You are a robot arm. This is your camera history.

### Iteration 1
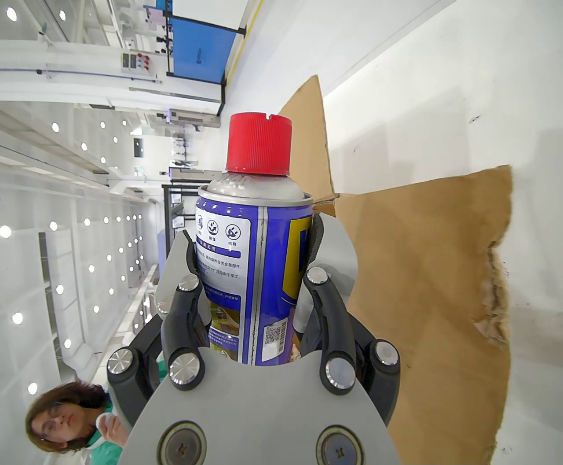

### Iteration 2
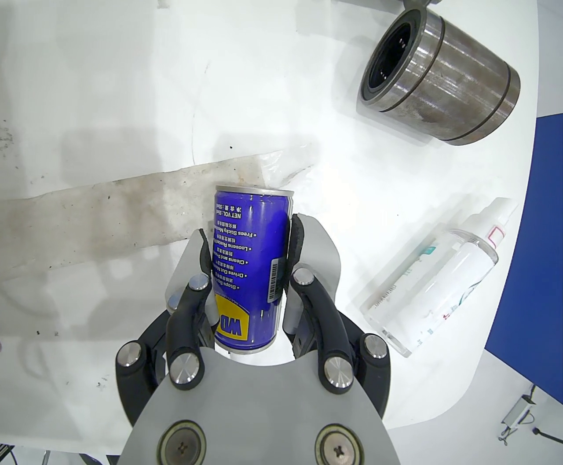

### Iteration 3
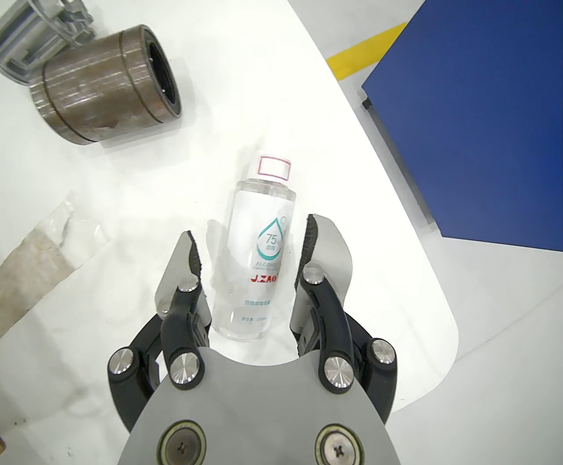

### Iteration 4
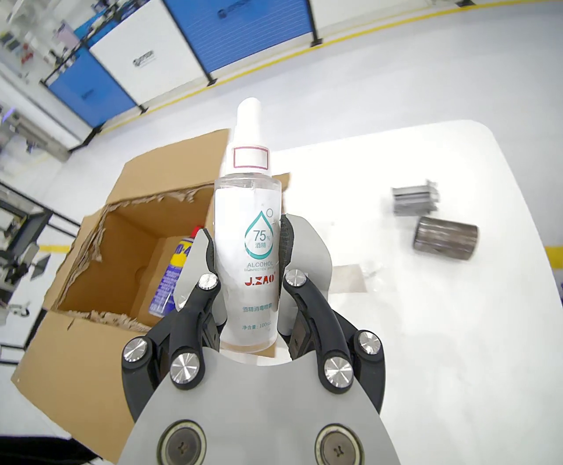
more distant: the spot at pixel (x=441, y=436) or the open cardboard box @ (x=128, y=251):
The open cardboard box @ (x=128, y=251)
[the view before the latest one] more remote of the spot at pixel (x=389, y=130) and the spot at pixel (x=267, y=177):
The spot at pixel (x=389, y=130)
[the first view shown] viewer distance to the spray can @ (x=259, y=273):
0.1 m
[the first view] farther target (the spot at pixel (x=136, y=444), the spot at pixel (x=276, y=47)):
The spot at pixel (x=276, y=47)
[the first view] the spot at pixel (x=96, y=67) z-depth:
3.0 m
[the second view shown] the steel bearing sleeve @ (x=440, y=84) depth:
0.1 m
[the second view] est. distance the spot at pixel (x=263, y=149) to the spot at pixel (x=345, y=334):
0.1 m
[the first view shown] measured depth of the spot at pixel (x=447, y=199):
0.1 m
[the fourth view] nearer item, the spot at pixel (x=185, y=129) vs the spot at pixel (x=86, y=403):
The spot at pixel (x=86, y=403)
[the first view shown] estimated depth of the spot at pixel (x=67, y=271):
4.2 m
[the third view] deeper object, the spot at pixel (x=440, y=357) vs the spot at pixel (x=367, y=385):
The spot at pixel (x=440, y=357)
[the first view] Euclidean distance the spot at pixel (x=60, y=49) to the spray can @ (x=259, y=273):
4.7 m
